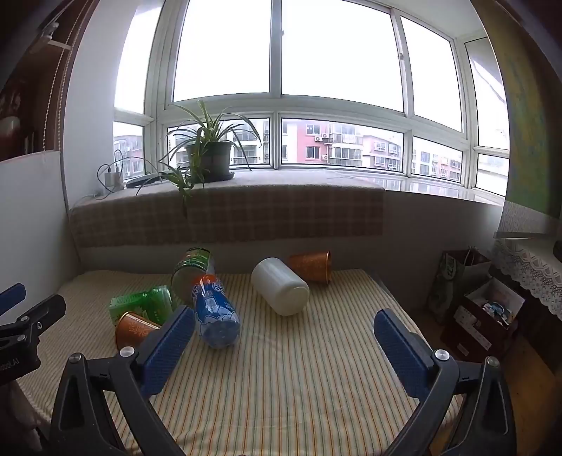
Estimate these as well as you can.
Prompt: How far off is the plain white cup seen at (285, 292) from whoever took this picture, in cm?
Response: Looks like 33.9 centimetres.

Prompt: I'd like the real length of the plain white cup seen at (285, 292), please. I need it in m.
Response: I'd guess 0.116 metres.

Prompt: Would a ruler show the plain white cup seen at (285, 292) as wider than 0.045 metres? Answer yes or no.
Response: yes

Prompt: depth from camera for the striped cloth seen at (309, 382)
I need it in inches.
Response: That's 9.4 inches.

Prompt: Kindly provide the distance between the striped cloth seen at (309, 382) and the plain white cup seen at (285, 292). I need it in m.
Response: I'd say 0.147 metres.

